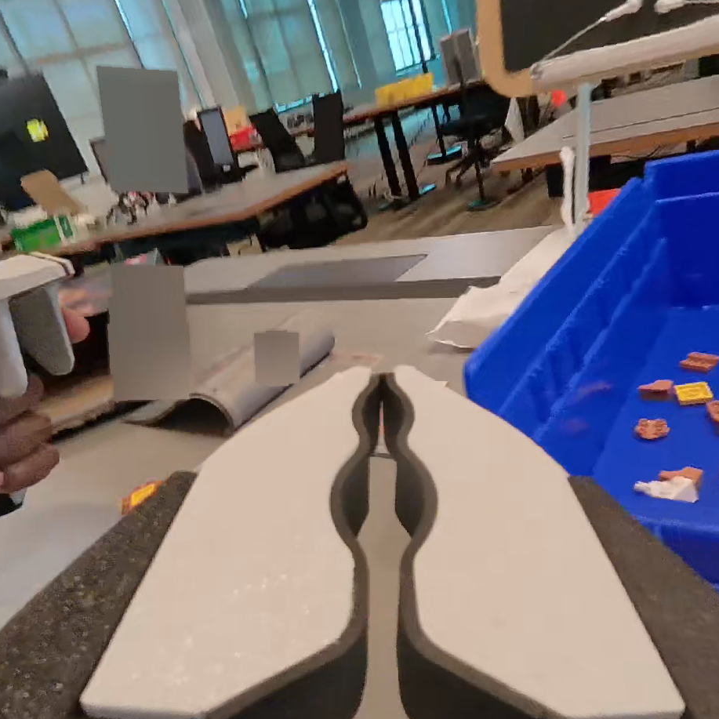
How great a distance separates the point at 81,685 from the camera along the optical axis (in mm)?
63

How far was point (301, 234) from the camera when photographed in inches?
121.07

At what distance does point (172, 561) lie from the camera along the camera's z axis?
0.259 feet

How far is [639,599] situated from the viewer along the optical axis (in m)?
0.072

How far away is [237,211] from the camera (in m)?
2.643

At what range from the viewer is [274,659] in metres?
0.066

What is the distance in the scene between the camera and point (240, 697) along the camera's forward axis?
0.062m

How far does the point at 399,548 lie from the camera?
30.8cm

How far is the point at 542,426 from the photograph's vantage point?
10.78 inches

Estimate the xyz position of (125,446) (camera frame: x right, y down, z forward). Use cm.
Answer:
(-19.0, 7.6, 51.9)
